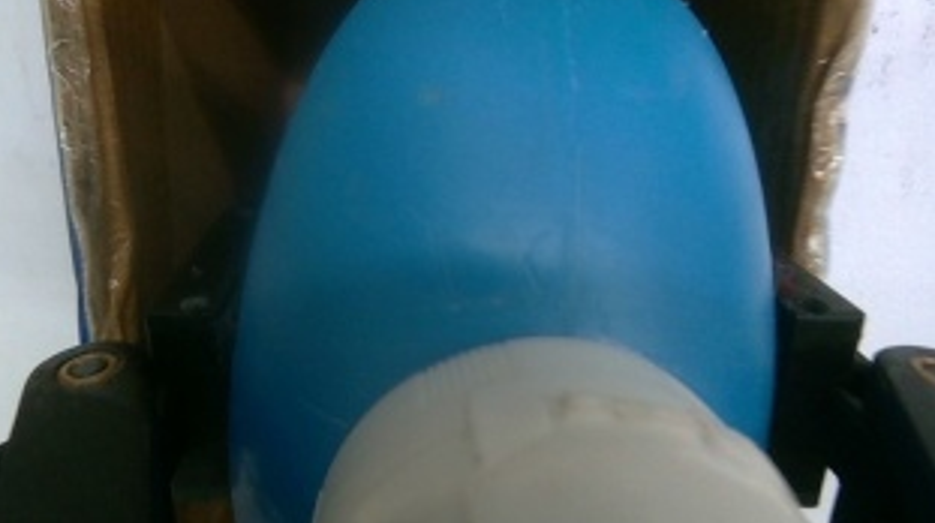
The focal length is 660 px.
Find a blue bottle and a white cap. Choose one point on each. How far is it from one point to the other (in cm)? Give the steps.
Blue bottle: at (515, 190), depth ≈ 6.9 cm
White cap: at (539, 449), depth ≈ 5.1 cm
Gap in the image plane ≈ 2.1 cm
Depth gap = 6.9 - 5.1 = 1.8 cm
Total distance = √(gap in the image plane² + depth gap²) = √(2.1² + 1.8²) = 2.8 cm
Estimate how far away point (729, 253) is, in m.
0.072
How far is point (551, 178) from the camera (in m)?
0.069
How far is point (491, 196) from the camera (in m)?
0.069
